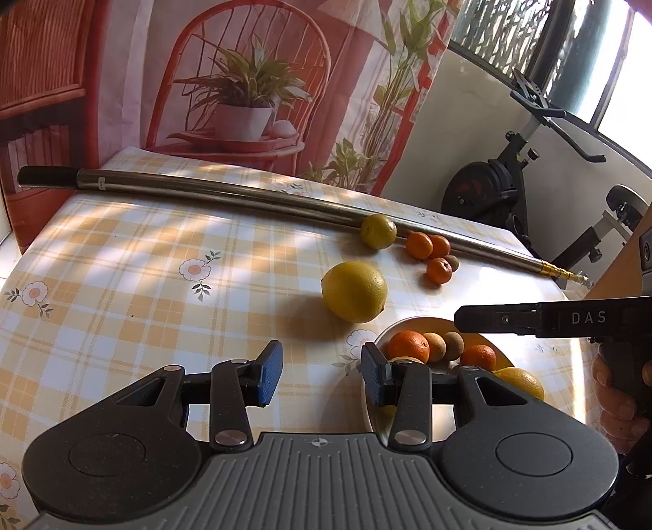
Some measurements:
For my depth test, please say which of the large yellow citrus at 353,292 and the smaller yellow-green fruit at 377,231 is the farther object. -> The smaller yellow-green fruit.
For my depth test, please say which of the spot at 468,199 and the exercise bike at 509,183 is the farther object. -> The spot at 468,199.
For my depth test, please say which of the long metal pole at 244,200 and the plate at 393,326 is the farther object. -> The long metal pole.
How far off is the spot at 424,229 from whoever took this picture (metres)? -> 0.441 metres.
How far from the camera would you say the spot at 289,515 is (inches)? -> 1.5 inches.
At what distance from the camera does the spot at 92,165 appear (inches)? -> 16.6 inches.
